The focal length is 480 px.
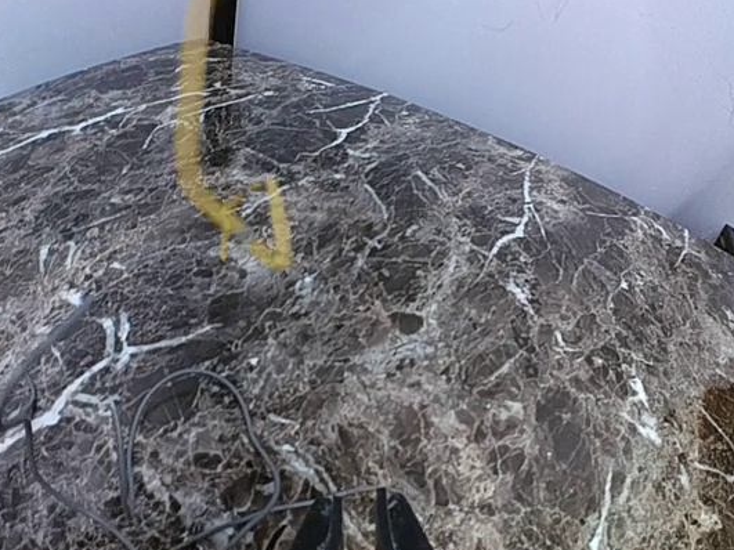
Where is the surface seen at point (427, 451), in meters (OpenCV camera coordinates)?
(0.025, 0.071, 0.183)

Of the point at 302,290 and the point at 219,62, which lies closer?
the point at 302,290

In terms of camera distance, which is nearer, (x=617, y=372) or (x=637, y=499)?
(x=637, y=499)

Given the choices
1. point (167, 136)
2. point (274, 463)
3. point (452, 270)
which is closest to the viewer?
point (274, 463)

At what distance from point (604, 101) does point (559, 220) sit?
0.20 m

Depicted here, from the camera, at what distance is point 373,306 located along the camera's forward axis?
0.24 meters

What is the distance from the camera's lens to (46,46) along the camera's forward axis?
405 millimetres

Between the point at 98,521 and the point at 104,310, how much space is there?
0.10m

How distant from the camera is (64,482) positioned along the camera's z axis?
0.455 ft

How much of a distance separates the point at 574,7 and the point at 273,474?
494 millimetres

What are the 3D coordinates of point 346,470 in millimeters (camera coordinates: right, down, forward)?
(-7, 75, 171)

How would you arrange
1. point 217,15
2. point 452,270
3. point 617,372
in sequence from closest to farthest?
point 617,372 < point 452,270 < point 217,15

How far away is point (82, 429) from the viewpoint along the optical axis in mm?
157

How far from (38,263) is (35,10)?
1.205ft

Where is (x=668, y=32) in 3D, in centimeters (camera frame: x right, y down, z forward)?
(30.7, -24.1, 36.9)

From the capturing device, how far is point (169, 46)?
0.52 meters

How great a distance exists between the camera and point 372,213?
0.30m

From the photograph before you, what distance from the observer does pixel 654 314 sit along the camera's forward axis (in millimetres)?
279

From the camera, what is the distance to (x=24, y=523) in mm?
122

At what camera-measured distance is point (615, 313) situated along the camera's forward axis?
27.3 centimetres

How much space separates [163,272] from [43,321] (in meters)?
0.07

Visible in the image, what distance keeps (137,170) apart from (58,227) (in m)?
0.08

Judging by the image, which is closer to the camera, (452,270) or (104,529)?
(104,529)
